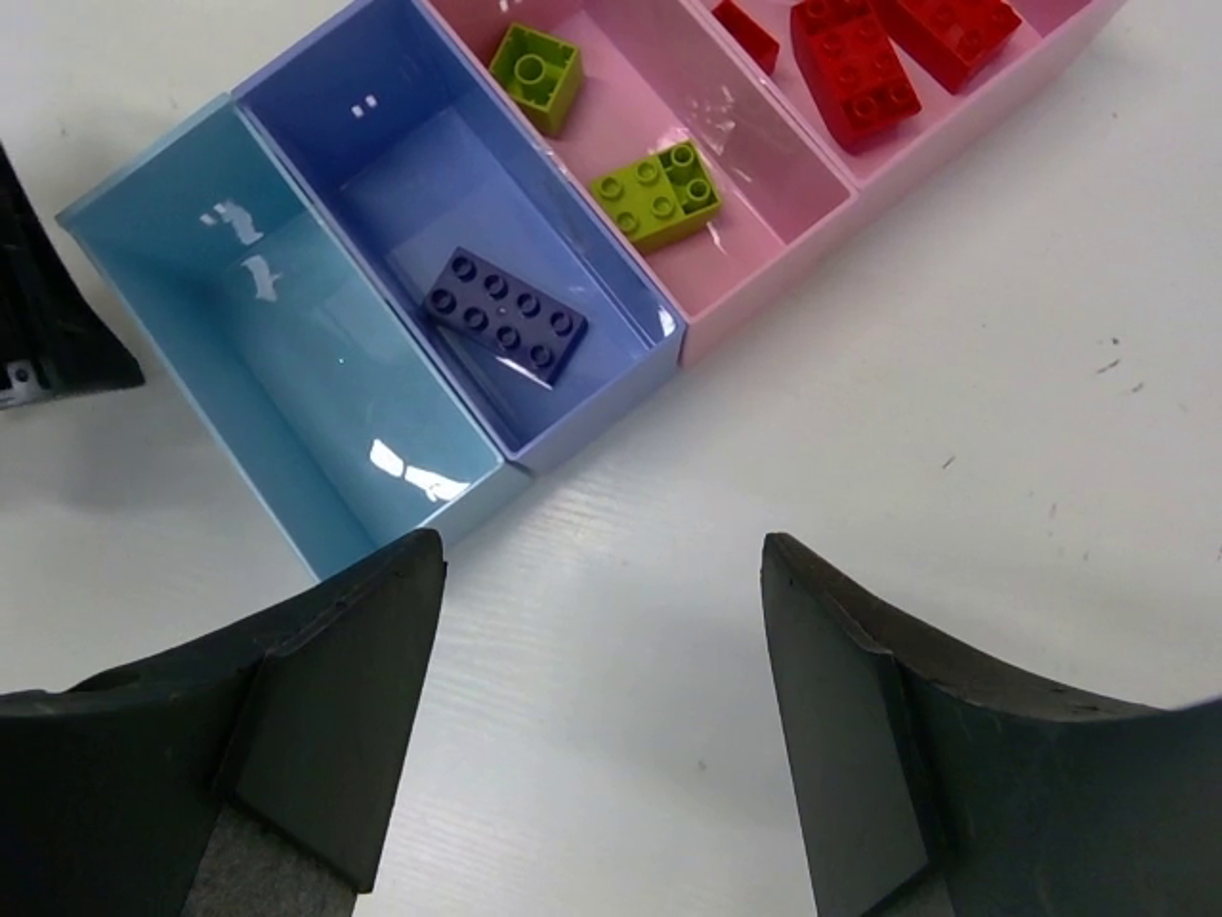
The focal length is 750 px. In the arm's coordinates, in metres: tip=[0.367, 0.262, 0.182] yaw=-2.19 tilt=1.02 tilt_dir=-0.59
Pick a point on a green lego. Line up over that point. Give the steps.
Green lego: pixel (537, 65)
Going straight down, the gripper lands at: (638, 557)
Error right in the image ~ -0.041 m
Error up in the image ~ 0.206 m
Image right, in the arm's axes = (cos(yaw), sin(yaw)) = (cos(-2.19), sin(-2.19)) = (-0.580, -0.814)
Image up, in the arm's axes = (-sin(yaw), cos(yaw)) = (0.814, -0.580)
Move = error right * image right + error up * image up = -0.041 * (-0.580, -0.814) + 0.206 * (0.814, -0.580) = (0.191, -0.086) m
Goal = tip + move = (0.367, 0.262) + (0.191, -0.086) = (0.558, 0.176) m
Distance to move = sqrt(0.191**2 + (-0.086)**2) = 0.209 m
Lined up to begin with (within 0.02 m)? 0.209 >= 0.02, so no
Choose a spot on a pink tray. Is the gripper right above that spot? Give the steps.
Pink tray: pixel (669, 77)
Going straight down, the gripper lands at: (638, 557)
Error right in the image ~ 0.015 m
Error up in the image ~ 0.198 m
Image right, in the arm's axes = (cos(yaw), sin(yaw)) = (cos(-2.19), sin(-2.19)) = (-0.580, -0.814)
Image up, in the arm's axes = (-sin(yaw), cos(yaw)) = (0.814, -0.580)
Move = error right * image right + error up * image up = 0.015 * (-0.580, -0.814) + 0.198 * (0.814, -0.580) = (0.152, -0.127) m
Goal = tip + move = (0.367, 0.262) + (0.152, -0.127) = (0.519, 0.135) m
Distance to move = sqrt(0.152**2 + (-0.127)**2) = 0.198 m
Lined up (within 0.02 m)? 0.198 >= 0.02, so no
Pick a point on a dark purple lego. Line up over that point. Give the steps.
Dark purple lego: pixel (478, 300)
Going straight down, the gripper lands at: (638, 557)
Error right in the image ~ -0.066 m
Error up in the image ~ 0.106 m
Image right, in the arm's axes = (cos(yaw), sin(yaw)) = (cos(-2.19), sin(-2.19)) = (-0.580, -0.814)
Image up, in the arm's axes = (-sin(yaw), cos(yaw)) = (0.814, -0.580)
Move = error right * image right + error up * image up = -0.066 * (-0.580, -0.814) + 0.106 * (0.814, -0.580) = (0.125, -0.008) m
Goal = tip + move = (0.367, 0.262) + (0.125, -0.008) = (0.492, 0.254) m
Distance to move = sqrt(0.125**2 + (-0.008)**2) = 0.125 m
Lined up to begin with (within 0.02 m)? 0.125 >= 0.02, so no
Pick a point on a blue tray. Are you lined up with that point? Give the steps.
Blue tray: pixel (308, 377)
Going straight down, the gripper lands at: (638, 557)
Error right in the image ~ -0.142 m
Error up in the image ~ 0.077 m
Image right, in the arm's axes = (cos(yaw), sin(yaw)) = (cos(-2.19), sin(-2.19)) = (-0.580, -0.814)
Image up, in the arm's axes = (-sin(yaw), cos(yaw)) = (0.814, -0.580)
Move = error right * image right + error up * image up = -0.142 * (-0.580, -0.814) + 0.077 * (0.814, -0.580) = (0.145, 0.071) m
Goal = tip + move = (0.367, 0.262) + (0.145, 0.071) = (0.512, 0.333) m
Distance to move = sqrt(0.145**2 + 0.071**2) = 0.161 m
Lined up (within 0.02 m)? 0.161 >= 0.02, so no
